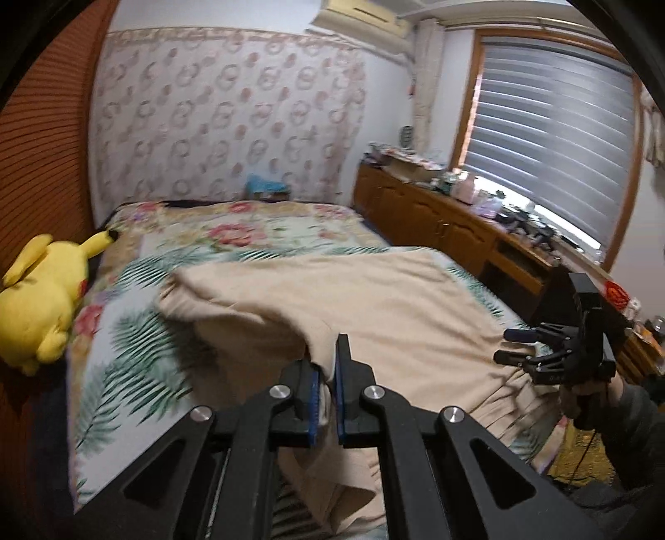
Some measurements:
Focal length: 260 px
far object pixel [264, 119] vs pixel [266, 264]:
Pixel [264, 119].
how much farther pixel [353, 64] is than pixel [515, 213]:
1.3 feet.
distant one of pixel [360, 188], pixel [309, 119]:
Pixel [360, 188].
